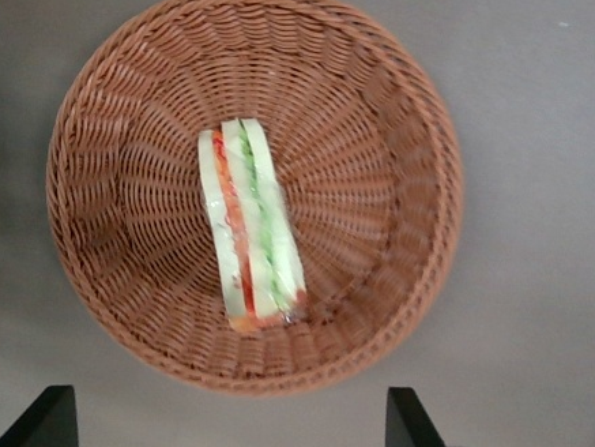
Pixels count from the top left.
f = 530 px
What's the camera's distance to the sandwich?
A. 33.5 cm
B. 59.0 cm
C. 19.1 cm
A
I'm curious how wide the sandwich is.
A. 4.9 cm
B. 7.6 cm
A
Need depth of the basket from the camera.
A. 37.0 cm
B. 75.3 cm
A
